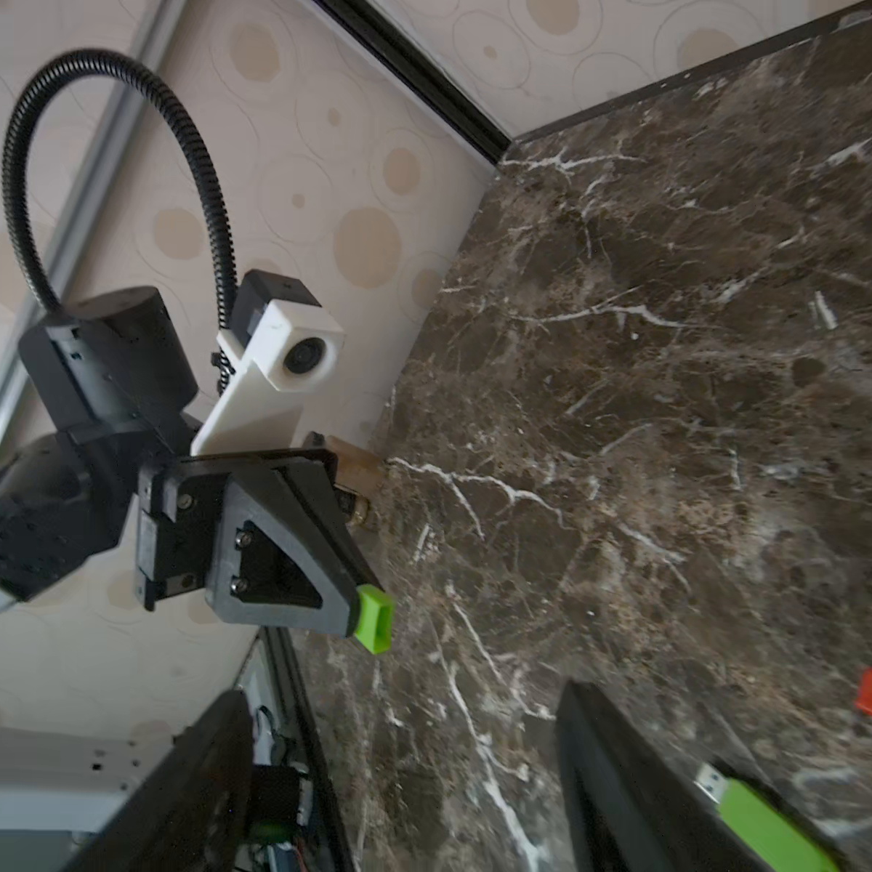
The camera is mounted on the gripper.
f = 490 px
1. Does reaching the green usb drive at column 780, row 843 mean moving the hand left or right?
right
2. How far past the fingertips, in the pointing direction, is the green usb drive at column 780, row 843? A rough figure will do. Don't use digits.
five centimetres
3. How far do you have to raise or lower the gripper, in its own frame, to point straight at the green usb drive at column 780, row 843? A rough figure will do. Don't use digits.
fifteen centimetres down
